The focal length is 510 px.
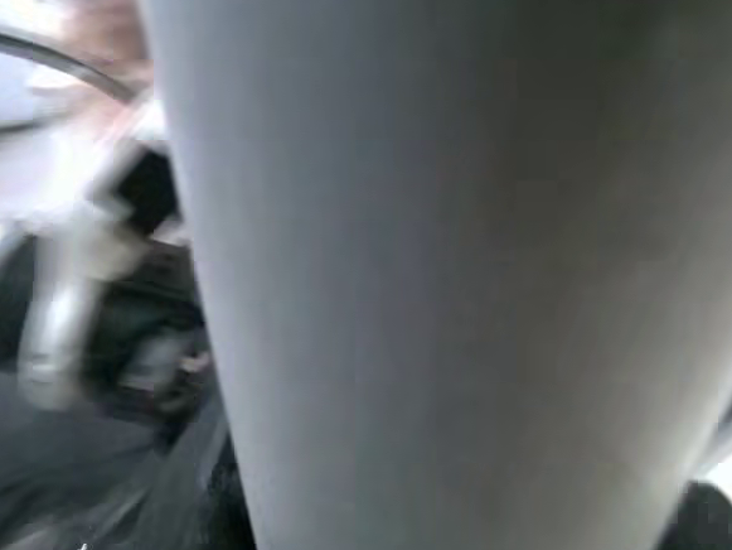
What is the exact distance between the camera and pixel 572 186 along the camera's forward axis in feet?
0.134

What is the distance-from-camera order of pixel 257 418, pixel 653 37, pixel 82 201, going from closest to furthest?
pixel 653 37 < pixel 257 418 < pixel 82 201

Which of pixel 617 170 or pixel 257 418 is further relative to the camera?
pixel 257 418

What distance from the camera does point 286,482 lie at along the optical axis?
0.208ft

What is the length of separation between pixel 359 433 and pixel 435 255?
0.023m

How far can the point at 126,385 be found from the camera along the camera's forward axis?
7.14 inches

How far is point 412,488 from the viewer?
5.8 cm

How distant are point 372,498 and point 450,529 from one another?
10 millimetres

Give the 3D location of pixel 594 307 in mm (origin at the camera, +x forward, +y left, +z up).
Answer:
(45, -20, -3)

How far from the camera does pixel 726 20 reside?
0.037 m

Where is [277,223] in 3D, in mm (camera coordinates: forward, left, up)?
(47, 8, 5)

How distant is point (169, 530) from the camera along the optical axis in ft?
0.207

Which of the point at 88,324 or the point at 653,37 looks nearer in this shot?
the point at 653,37

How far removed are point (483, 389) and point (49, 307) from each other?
15.4cm

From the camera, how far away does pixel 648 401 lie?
0.052m

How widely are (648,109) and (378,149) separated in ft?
0.067

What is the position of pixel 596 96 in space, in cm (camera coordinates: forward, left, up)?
(3.8, -1.7, 1.3)

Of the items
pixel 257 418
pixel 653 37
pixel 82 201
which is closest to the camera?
pixel 653 37

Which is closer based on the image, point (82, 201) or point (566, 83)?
point (566, 83)

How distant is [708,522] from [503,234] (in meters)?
0.053

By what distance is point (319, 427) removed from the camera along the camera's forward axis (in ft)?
0.185

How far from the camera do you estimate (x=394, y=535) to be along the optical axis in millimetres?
62

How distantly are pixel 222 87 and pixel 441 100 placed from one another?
0.063 ft
